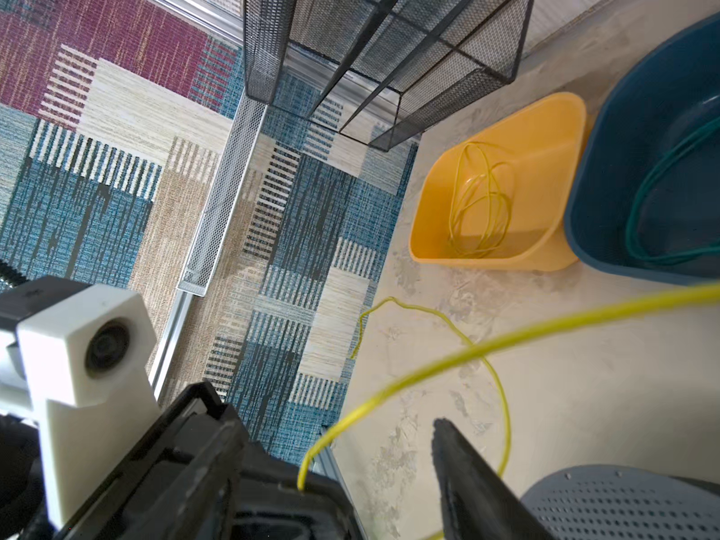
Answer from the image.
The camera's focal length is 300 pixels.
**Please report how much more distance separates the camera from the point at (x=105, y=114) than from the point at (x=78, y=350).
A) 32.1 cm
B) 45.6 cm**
B

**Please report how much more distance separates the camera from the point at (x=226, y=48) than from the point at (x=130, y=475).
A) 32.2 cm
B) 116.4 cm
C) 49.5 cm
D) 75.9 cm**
C

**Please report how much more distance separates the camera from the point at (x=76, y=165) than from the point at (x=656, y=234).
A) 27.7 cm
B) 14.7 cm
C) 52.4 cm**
A

